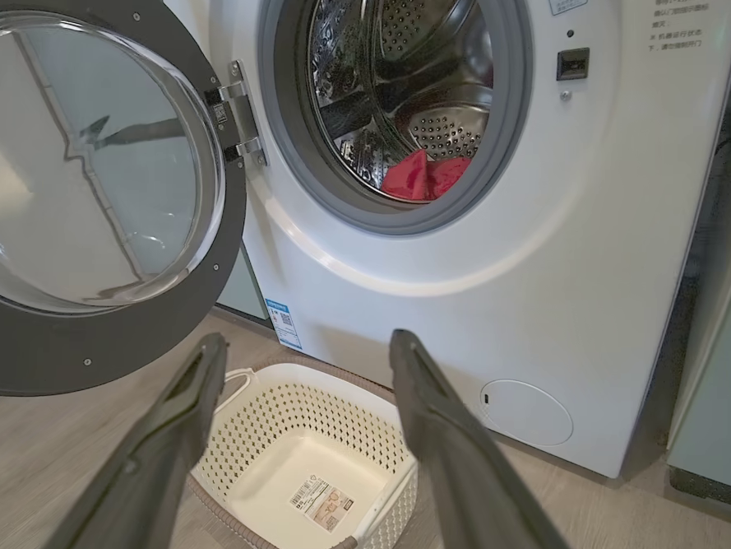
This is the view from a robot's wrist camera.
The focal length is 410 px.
Q: Is it the washing machine door at (26, 345) or the drum at (412, 57) that's farther from the camera?
A: the drum
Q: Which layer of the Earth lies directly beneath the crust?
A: The mantle
Q: Camera-to-grey gasket at (281, 106) range?
A: ~0.520 m
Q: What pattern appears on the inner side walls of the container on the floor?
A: Rows of small perforated holes
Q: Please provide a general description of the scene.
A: A white front-loading appliance stands open on a light wood-look floor, with red fabric resting inside it. A pale container sits on the floor in front of it, and two dark gripper fingers extend into view from the bottom of the image.
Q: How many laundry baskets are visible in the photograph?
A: There is one laundry basket visible.
